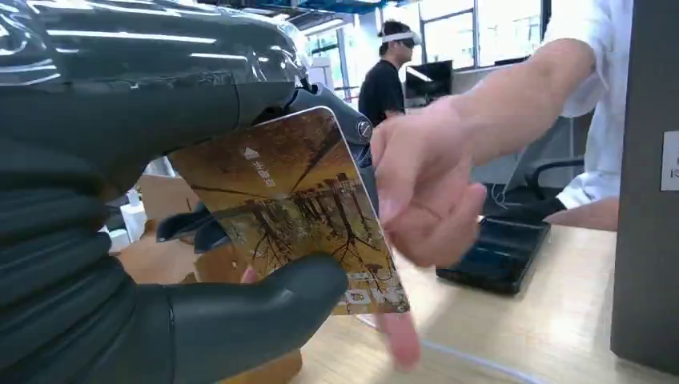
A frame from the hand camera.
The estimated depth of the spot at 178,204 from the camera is 28.9 centimetres.
